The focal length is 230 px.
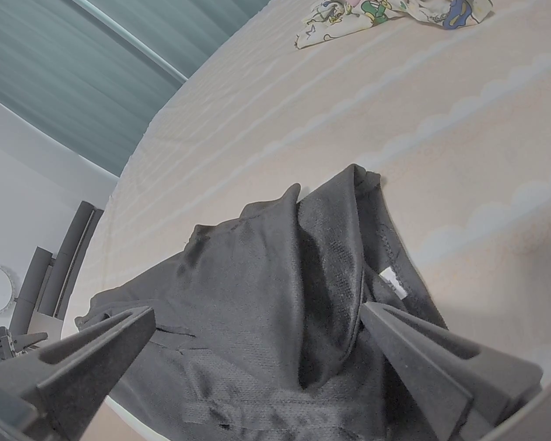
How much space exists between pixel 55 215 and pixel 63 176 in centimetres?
41.8

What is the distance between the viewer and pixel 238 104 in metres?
0.375

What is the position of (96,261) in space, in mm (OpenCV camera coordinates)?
(-609, 157, 640)

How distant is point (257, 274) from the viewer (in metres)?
0.165

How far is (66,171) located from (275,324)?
2.747 meters

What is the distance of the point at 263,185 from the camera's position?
231 millimetres

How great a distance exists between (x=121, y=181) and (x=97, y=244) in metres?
0.379

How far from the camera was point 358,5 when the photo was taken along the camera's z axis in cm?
21.1

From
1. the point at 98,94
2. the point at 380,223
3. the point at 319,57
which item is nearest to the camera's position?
the point at 380,223

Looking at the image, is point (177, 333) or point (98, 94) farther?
point (98, 94)

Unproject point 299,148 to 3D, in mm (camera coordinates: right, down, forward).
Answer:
(24, -71, 220)

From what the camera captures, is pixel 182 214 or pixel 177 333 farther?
pixel 182 214

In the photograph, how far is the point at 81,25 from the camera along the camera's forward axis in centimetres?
86.9

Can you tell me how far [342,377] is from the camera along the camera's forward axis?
0.333 feet

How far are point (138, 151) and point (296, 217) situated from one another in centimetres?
120.0

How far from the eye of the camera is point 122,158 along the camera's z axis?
2015 millimetres

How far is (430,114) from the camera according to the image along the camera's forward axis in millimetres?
140

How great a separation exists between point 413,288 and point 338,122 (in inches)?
6.10

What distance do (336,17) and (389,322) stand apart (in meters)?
0.416

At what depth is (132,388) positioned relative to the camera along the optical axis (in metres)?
0.201

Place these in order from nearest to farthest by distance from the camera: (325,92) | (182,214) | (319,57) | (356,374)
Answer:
1. (356,374)
2. (325,92)
3. (319,57)
4. (182,214)

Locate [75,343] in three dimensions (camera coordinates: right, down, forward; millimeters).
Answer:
(-61, 41, 51)

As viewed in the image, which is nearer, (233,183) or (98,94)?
(233,183)
